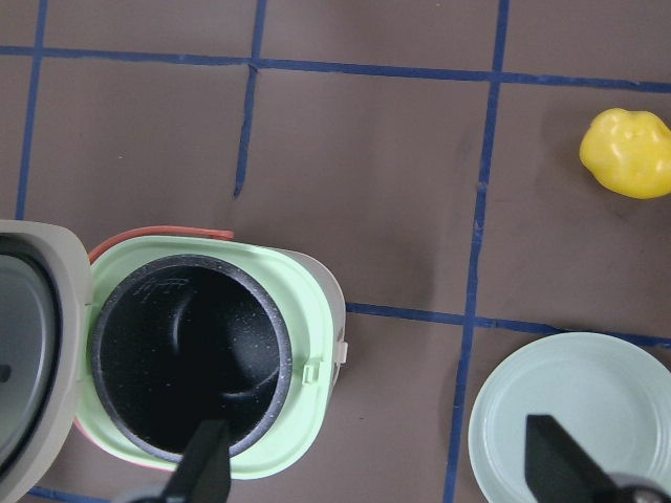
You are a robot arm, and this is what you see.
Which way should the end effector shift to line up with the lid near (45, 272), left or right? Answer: Left.
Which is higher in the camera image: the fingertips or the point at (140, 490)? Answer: The fingertips.
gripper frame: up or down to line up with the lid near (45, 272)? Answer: Up.
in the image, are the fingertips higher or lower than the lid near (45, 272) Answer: Lower.
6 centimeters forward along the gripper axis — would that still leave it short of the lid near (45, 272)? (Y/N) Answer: Y.
